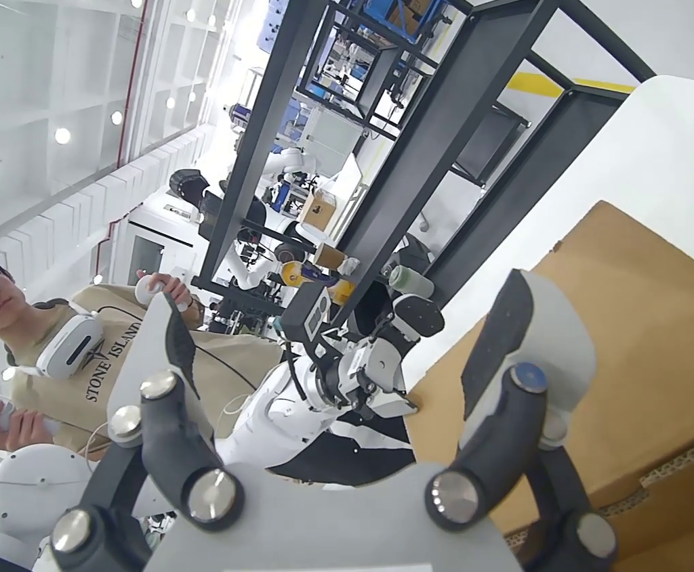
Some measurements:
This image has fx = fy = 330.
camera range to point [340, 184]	173cm.
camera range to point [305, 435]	47cm.
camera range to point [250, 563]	5cm.
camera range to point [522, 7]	49cm.
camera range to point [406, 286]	100cm.
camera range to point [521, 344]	8cm.
